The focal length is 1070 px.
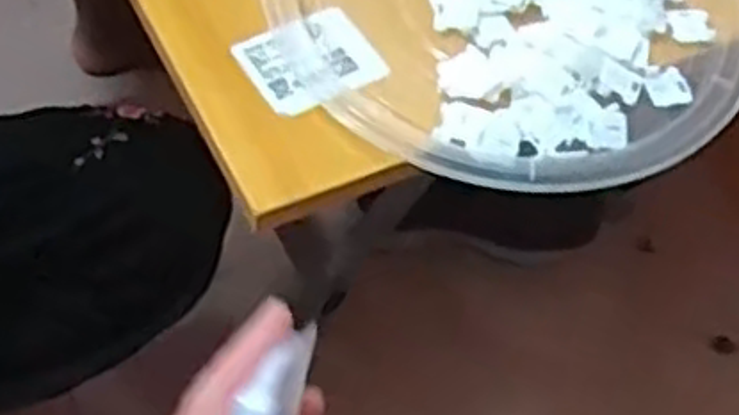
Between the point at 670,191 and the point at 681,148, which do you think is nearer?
the point at 681,148

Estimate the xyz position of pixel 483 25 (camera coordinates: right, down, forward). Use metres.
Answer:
(0.054, -0.086, 0.510)

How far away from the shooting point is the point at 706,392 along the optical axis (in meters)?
1.028

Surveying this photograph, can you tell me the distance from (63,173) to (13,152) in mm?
28

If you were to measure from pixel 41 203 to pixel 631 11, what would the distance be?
324 mm

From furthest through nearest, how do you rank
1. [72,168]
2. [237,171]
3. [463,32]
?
[72,168], [463,32], [237,171]

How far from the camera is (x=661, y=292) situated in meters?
1.045

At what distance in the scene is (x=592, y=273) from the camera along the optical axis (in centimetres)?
104.6

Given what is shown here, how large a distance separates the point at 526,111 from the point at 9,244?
29.5 cm

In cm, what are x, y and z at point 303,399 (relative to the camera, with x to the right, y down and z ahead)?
(-2.6, 7.5, 41.7)

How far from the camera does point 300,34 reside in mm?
505

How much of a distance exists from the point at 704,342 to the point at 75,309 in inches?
25.79

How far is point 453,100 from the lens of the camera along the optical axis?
0.482 metres

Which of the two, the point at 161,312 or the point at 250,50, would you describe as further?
the point at 161,312

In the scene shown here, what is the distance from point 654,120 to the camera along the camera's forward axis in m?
0.488

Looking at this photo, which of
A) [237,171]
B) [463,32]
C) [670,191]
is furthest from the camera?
[670,191]

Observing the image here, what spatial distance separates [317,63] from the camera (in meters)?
0.496

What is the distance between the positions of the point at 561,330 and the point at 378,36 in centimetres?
60.8

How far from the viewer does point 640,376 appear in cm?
105.4

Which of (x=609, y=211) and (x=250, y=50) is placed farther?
(x=609, y=211)

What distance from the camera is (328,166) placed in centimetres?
46.5

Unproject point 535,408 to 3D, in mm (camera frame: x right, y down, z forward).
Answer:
(165, 200, 1057)

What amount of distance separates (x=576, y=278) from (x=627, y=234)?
0.066 m
